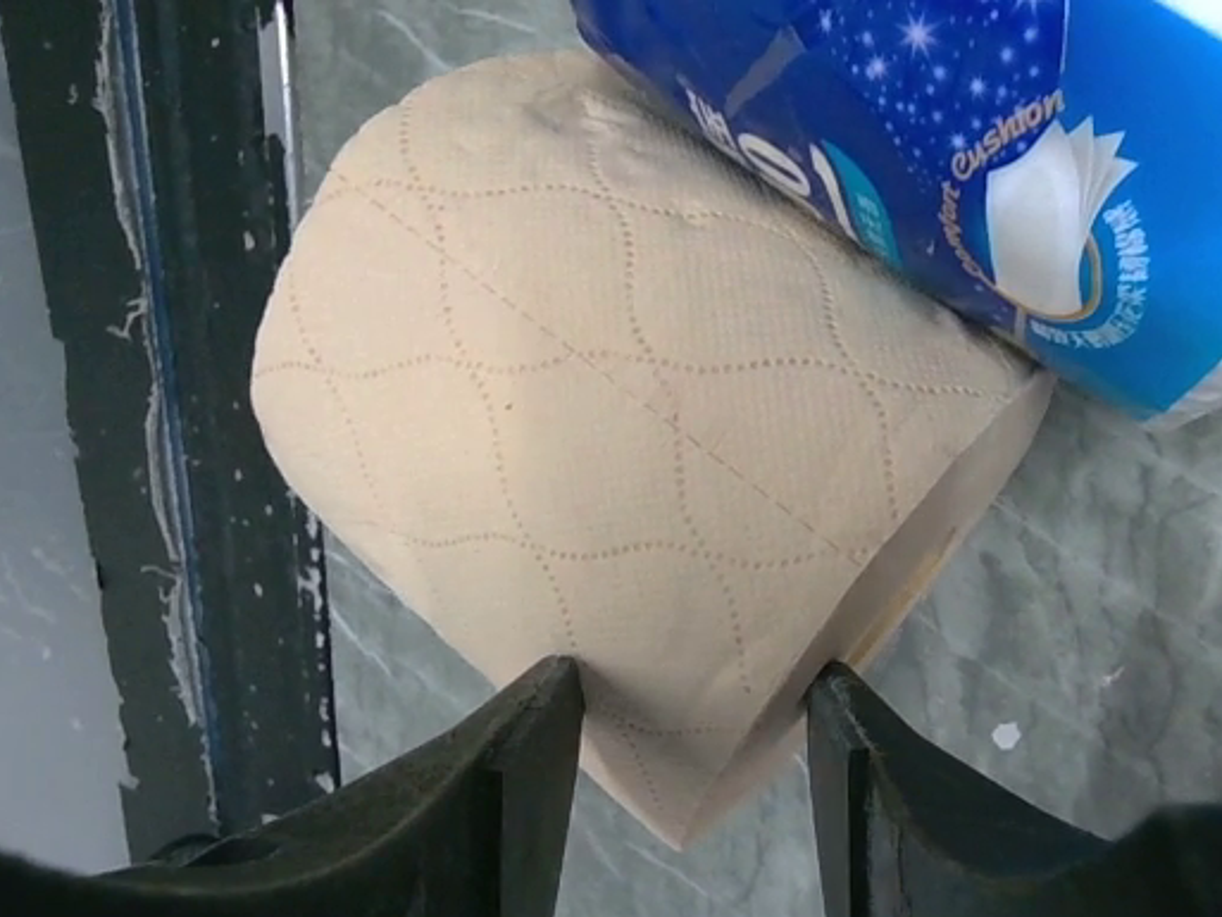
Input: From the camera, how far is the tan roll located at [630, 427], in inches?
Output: 5.4 inches.
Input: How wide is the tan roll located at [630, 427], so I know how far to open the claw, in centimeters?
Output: 11.5 centimeters.
